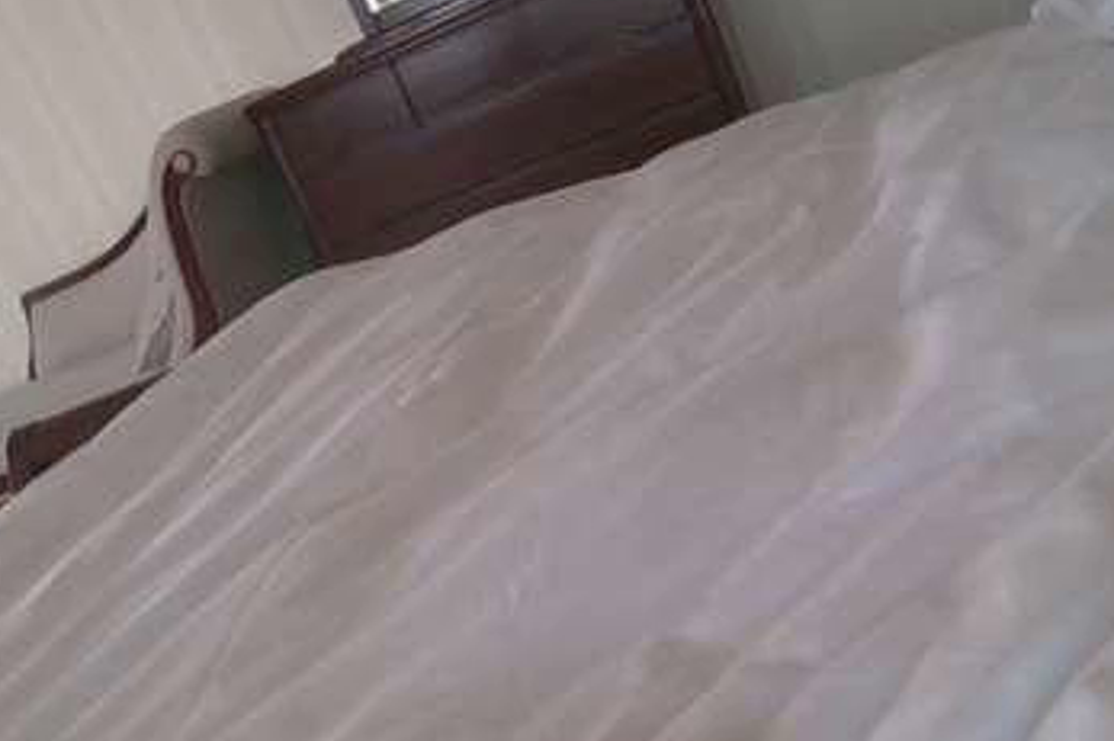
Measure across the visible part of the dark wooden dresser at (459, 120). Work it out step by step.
Actual span ~ 113.0 cm
Endpoints: (298, 195), (709, 6)
Span in the image = sqrt((709 - 298)**2 + (195 - 6)**2) = 452 px
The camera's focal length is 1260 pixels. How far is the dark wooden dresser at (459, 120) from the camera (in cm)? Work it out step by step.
Depth = focal length * actual span / span in the image = 1260 * 113.0 / 452 = 315.0 cm
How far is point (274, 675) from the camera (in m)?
0.632
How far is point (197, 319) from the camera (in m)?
3.130
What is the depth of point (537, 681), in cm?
53.6
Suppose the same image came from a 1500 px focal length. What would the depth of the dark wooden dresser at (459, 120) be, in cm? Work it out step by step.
Depth = focal length * actual span / span in the image = 1500 * 113.0 / 452 = 375.0 cm
